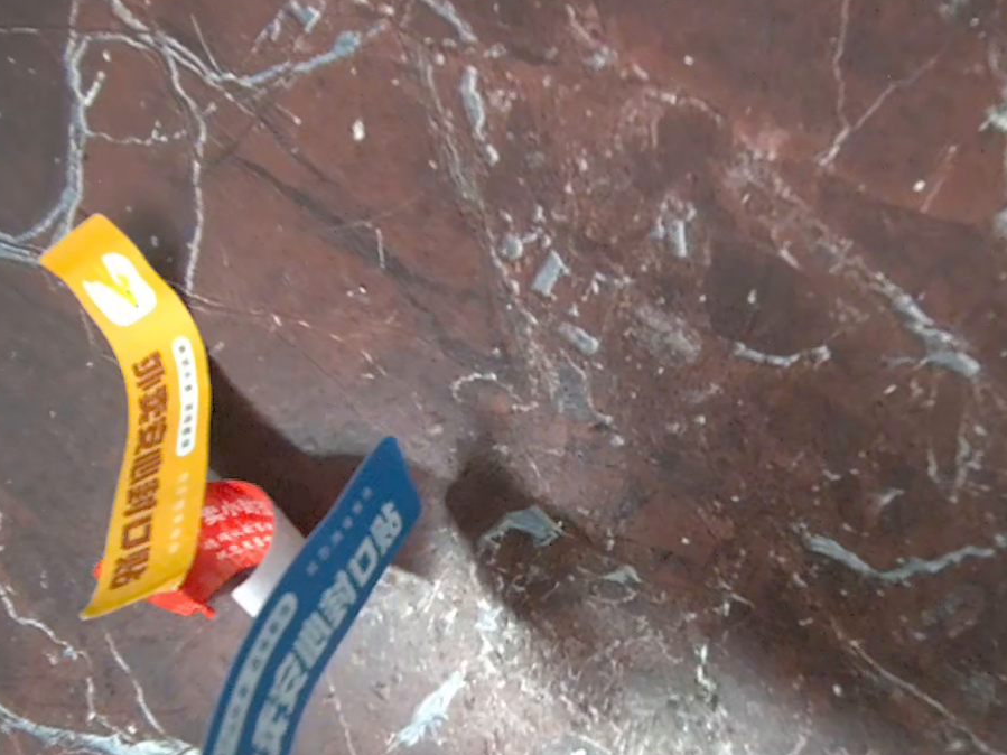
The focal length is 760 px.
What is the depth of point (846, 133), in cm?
12.3
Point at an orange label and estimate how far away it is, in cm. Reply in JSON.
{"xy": [150, 329], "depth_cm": 15.5}
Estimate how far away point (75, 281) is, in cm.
15.3
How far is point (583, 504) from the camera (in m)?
0.140
